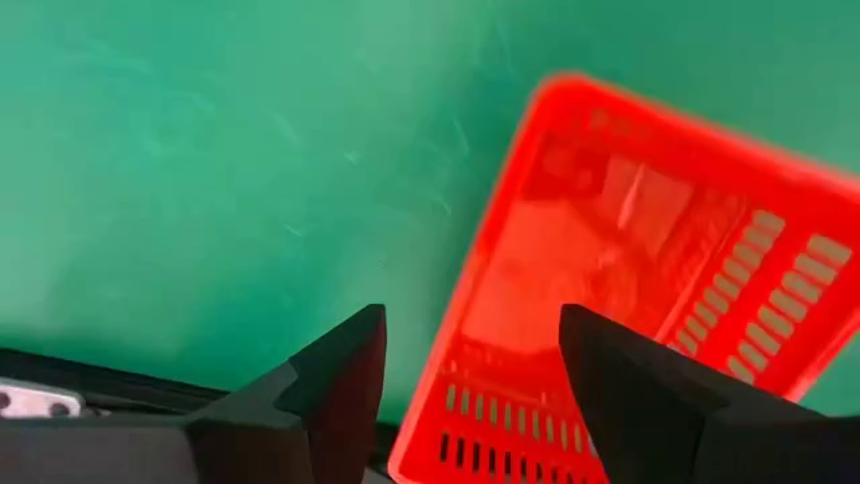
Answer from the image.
[request] Need the left-right offset of the red basket seen at 664,223 wrt the fingertips. Answer in a sentence.
[reply] Seen from the wrist camera, the red basket seen at 664,223 is offset from the fingertips by 0.081 m right.
[request] Would the gripper still be short of the red basket seen at 664,223 after advancing 0.12 m in the direction it points? Reply YES or NO.
[reply] NO
[request] Give the vertical distance between the gripper's pointing direction and the red basket seen at 664,223 in the hand-mounted camera view. Answer in a sentence.
[reply] In tool coordinates, the vertical delta from the gripper's pointing axis to the red basket seen at 664,223 is 0.005 m up.
